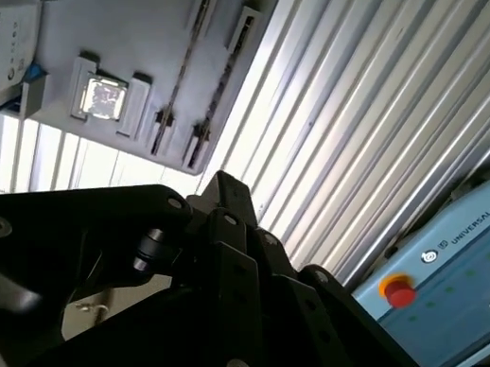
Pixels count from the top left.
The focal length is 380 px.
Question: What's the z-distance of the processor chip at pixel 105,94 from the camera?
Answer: 0.325 m

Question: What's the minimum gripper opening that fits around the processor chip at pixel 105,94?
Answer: 0.034 m

